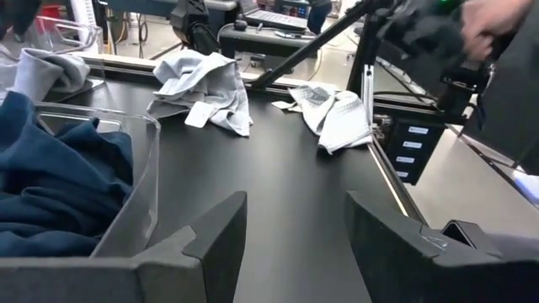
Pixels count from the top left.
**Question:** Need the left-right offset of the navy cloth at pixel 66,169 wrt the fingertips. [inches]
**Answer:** left: 6.1

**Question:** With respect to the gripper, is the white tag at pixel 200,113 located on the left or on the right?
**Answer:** left

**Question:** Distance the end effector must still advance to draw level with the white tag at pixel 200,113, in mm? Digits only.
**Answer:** 378

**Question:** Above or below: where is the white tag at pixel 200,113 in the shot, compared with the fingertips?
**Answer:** above

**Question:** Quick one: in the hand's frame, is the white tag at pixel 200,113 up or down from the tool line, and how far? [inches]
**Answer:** down: 1.6

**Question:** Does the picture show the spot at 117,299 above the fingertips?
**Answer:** no

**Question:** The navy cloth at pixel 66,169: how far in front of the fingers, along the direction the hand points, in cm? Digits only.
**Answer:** 7.7

